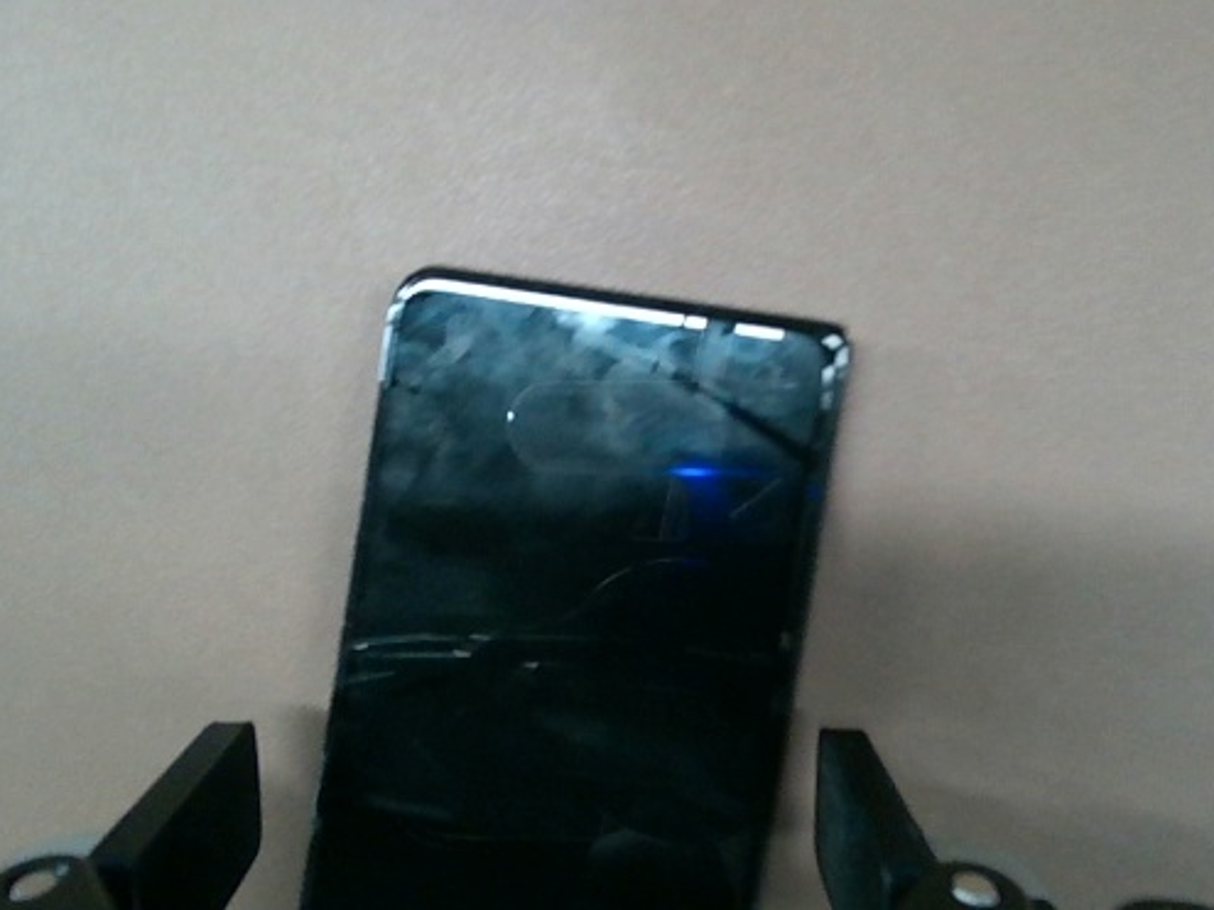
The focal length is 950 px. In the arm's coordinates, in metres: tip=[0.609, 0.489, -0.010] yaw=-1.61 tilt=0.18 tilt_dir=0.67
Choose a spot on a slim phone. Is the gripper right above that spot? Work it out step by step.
Slim phone: pixel (582, 626)
Going straight down, the gripper lands at: (546, 751)
Offset right in the image ≈ 0.008 m
Offset up in the image ≈ 0.023 m
Image right, in the arm's axes = (cos(yaw), sin(yaw)) = (cos(-1.61), sin(-1.61)) = (-0.039, -0.999)
Image up, in the arm's axes = (-sin(yaw), cos(yaw)) = (0.999, -0.039)
Move = offset right · image right + offset up · image up = 0.008 · (-0.039, -0.999) + 0.023 · (0.999, -0.039) = (0.023, -0.009) m
New position = tip + move = (0.609, 0.489) + (0.023, -0.009) = (0.632, 0.480) m
Distance to move = √(0.023² + (-0.009)²) = 0.025 m
Lined up (within 0.02 m)? 0.025 ≥ 0.02, so no
